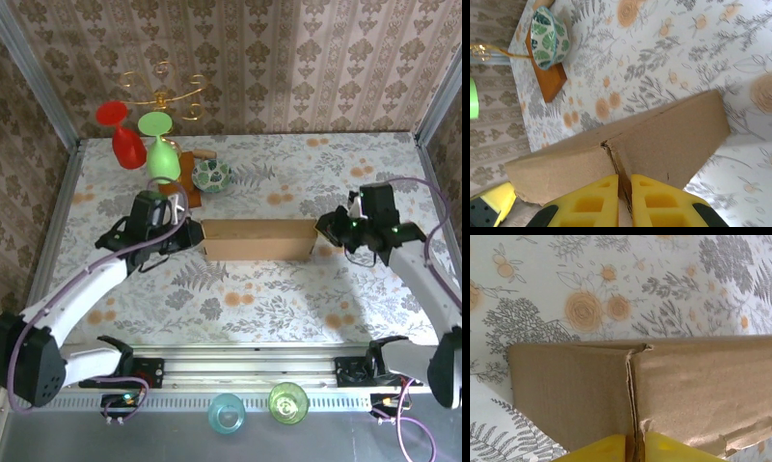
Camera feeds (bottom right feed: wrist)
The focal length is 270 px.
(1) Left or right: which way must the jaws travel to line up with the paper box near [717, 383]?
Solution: right
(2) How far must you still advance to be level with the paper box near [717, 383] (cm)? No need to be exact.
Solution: 4
